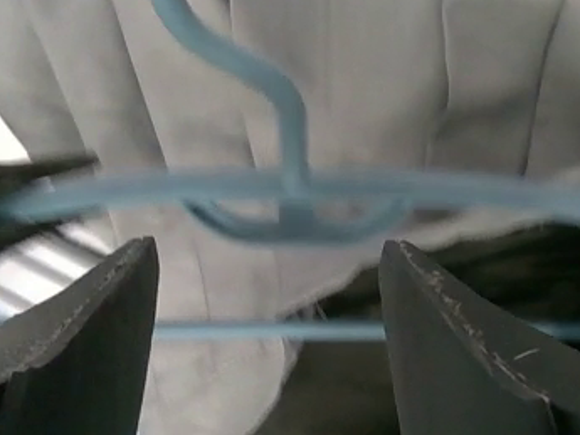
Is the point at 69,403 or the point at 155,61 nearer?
the point at 69,403

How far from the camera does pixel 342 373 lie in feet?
1.08

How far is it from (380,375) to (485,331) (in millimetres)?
233

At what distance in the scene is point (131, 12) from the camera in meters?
0.35

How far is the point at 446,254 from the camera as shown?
0.955 ft

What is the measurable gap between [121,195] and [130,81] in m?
0.18

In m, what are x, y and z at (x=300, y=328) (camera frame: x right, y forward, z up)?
(0.004, 0.312, -0.051)

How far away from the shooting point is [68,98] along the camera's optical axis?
0.36m

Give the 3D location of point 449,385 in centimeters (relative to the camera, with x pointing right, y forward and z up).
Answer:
(2.4, 10.2, -2.6)

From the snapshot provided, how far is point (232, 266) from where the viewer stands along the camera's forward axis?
1.041 feet

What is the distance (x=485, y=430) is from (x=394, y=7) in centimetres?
24.6

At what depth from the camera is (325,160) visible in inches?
12.53

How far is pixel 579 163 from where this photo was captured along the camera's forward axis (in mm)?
308

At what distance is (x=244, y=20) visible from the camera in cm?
32.4

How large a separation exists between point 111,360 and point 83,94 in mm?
272

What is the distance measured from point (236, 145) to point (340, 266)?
87mm

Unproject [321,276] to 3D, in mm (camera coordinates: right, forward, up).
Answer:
(14, 305, -26)

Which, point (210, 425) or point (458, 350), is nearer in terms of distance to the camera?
point (458, 350)

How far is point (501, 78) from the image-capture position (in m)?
0.30

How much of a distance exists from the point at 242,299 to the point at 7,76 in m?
0.19

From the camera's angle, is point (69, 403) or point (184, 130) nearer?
point (69, 403)
